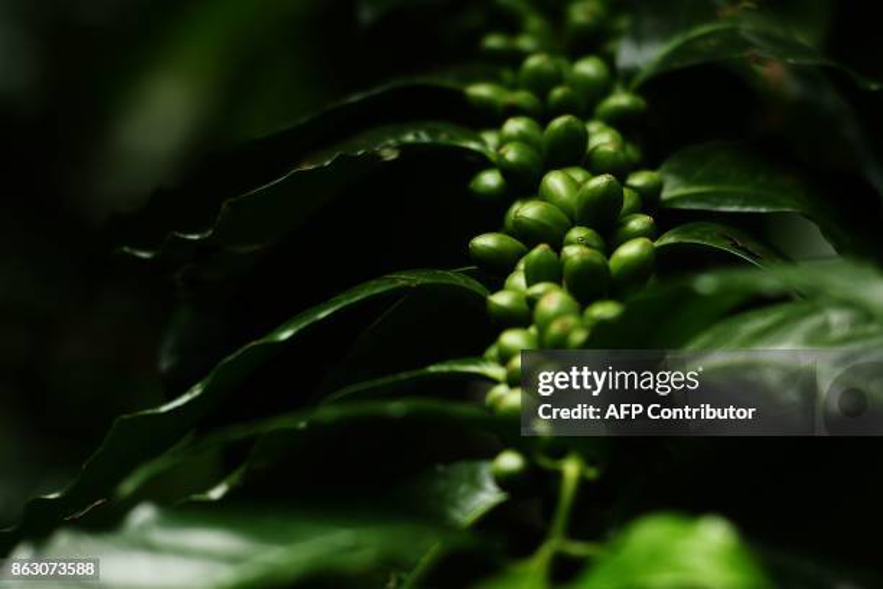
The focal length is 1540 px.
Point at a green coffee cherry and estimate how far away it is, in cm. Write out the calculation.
Location: (540, 223)
Edges: (514, 217), (569, 228)
Size in the image = √((569 − 514)² + (228 − 217)²) = 56 px
Real size ≈ 1.4 cm
Distance = focal length × real size ÷ size in the image = 1540 × 1.4 ÷ 56 = 38.5 cm
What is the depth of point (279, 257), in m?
0.447
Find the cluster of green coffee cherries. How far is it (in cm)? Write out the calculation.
Location: (560, 210)
Edges: (511, 458), (577, 59)
Size in the image = √((577 − 511)² + (458 − 59)²) = 404 px
Real size ≈ 10.1 cm
Distance = focal length × real size ÷ size in the image = 1540 × 10.1 ÷ 404 = 38.5 cm
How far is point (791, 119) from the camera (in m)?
0.554
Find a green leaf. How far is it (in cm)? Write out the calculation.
Location: (315, 185)
Edges: (133, 254), (465, 127)
Size in the image = √((465 − 133)² + (254 − 127)²) = 355 px
Real size ≈ 9.6 cm
Distance = focal length × real size ÷ size in the image = 1540 × 9.6 ÷ 355 = 41.6 cm
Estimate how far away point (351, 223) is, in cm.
45.0
